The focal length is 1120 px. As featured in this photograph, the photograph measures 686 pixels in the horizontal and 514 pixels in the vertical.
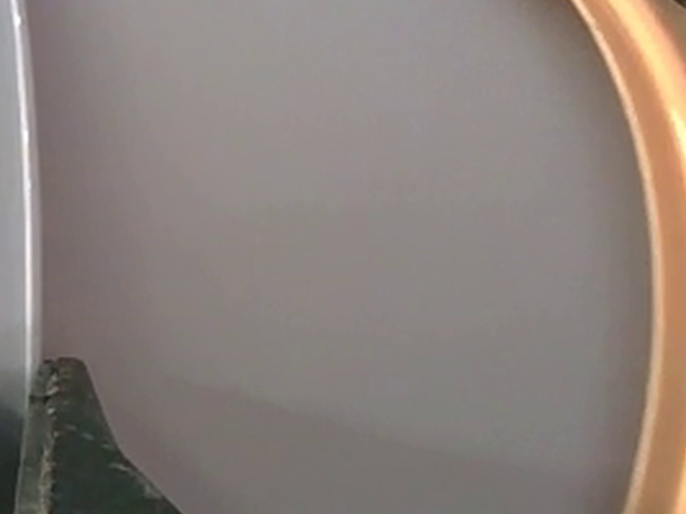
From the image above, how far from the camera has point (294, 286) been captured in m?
0.165

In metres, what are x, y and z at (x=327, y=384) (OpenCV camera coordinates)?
(-0.003, 0.018, 0.166)

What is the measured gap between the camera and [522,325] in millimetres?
191

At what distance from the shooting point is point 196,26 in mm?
167

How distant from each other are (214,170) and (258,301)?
20mm

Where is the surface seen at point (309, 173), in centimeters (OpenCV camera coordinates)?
(-0.6, -1.2, 17.0)

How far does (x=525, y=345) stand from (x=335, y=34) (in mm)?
59

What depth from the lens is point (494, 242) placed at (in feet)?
0.624

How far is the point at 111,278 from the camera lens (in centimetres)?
14.6

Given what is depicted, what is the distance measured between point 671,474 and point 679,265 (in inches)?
1.40

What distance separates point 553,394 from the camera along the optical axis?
19.5 centimetres

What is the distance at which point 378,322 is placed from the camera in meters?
0.173

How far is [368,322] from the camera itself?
0.565 feet

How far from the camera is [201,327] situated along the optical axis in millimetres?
154

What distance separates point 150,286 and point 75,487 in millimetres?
60

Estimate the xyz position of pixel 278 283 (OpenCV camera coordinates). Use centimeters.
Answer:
(-1.0, 0.4, 16.3)

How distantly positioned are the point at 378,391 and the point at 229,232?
0.111ft

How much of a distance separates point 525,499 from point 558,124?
0.213 feet
